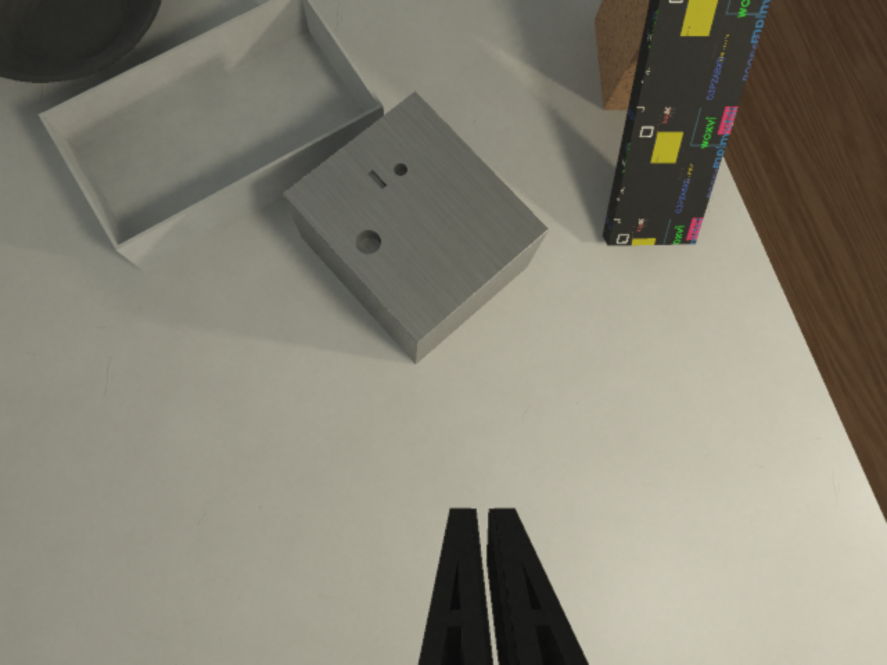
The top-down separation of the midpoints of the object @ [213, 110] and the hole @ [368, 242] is 15.5 centimeters.
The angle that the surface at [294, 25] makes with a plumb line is 0°.
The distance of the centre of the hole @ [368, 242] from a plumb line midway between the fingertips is 15.9 centimeters.
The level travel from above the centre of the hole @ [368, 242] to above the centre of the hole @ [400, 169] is 5.4 centimeters.
